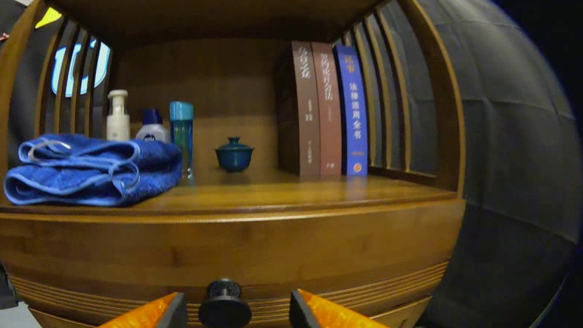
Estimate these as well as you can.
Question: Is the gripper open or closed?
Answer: The gripper is open.

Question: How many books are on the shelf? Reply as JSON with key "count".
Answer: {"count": 3}

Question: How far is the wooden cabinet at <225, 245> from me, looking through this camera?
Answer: I'd estimate 0.164 m.

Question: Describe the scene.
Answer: A wooden cabinet with an open shelf and a drawer below stands in front of dark fabric. On the shelf are a folded blue cloth, some bottles, a small teal lidded bowl and a few thick upright books. Two orange gripper fingers are visible at the bottom, on either side of the drawer's black knob.

